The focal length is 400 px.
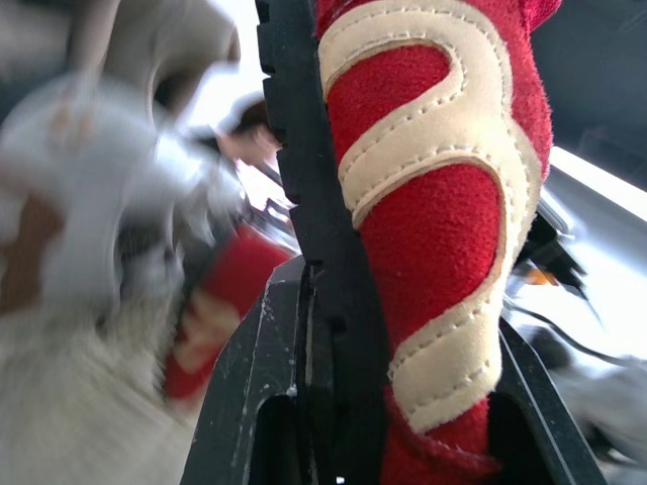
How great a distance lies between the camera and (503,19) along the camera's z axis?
0.06 metres

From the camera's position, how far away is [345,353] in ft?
0.22

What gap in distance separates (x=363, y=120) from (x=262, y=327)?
3.9 centimetres

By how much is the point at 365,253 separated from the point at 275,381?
0.03m

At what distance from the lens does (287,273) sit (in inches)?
3.34

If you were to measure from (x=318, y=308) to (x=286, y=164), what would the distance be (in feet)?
0.10

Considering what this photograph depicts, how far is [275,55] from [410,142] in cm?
4.2

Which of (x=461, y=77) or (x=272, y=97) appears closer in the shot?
(x=461, y=77)

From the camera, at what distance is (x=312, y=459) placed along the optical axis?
0.211 feet

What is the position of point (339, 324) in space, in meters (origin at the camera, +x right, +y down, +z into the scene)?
(0.002, 0.015, 0.068)

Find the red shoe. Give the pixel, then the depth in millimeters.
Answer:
(435, 201), 57 millimeters

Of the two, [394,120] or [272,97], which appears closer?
[394,120]

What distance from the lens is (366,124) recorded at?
6.3cm

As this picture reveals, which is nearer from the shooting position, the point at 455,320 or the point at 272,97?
the point at 455,320

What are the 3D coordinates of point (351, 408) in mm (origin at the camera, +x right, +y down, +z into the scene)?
(4, 28, 66)

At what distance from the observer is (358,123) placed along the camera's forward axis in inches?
2.51

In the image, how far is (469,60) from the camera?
0.199 ft

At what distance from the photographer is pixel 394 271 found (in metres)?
0.06
